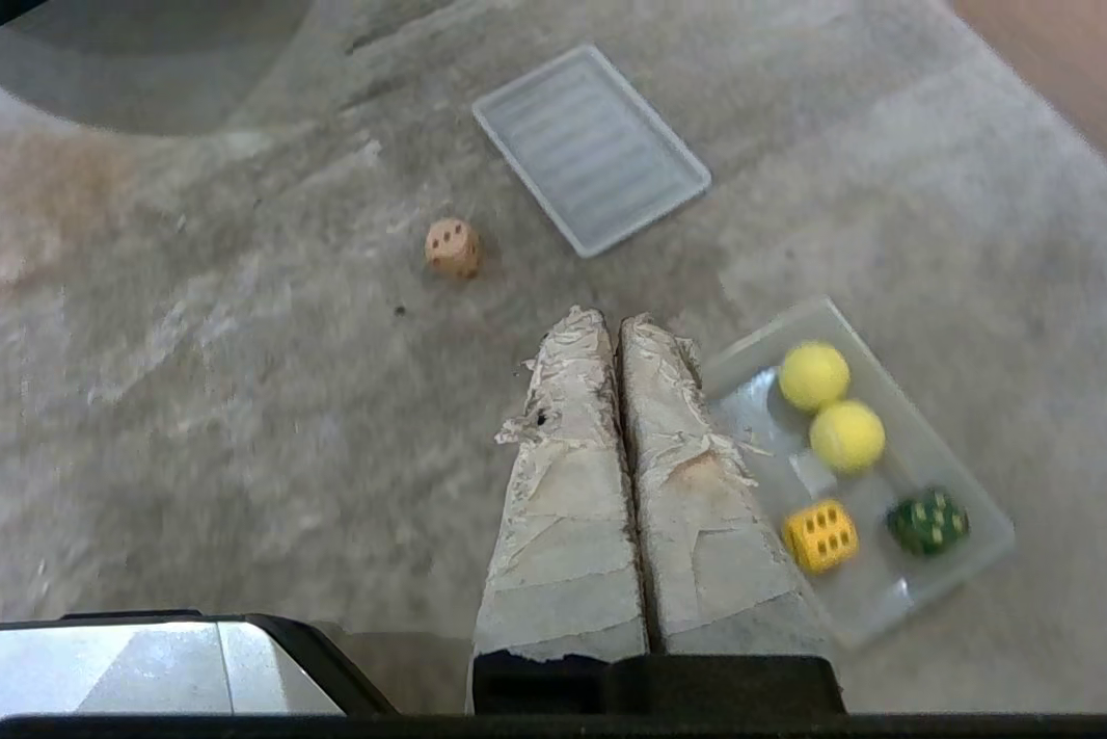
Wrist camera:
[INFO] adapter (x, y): Not in this picture.
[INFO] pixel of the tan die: (453, 247)
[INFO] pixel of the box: (967, 568)
